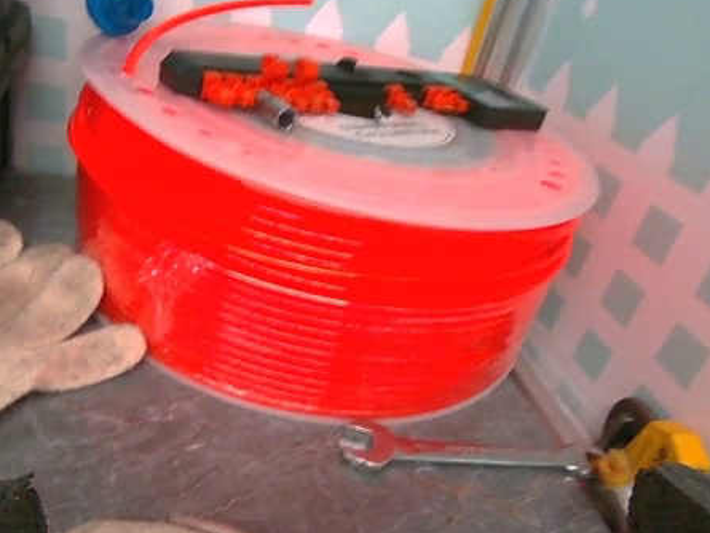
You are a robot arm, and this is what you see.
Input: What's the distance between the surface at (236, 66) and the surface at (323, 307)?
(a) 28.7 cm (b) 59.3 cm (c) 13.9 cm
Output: (c) 13.9 cm
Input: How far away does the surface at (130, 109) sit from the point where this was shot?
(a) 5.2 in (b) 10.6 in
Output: (b) 10.6 in
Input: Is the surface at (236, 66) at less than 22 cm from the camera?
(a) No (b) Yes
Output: (a) No
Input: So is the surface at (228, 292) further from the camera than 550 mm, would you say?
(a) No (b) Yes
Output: (a) No
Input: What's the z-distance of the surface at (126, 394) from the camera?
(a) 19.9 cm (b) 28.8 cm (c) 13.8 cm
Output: (b) 28.8 cm
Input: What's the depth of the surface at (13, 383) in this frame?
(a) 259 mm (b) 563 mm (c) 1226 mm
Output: (a) 259 mm
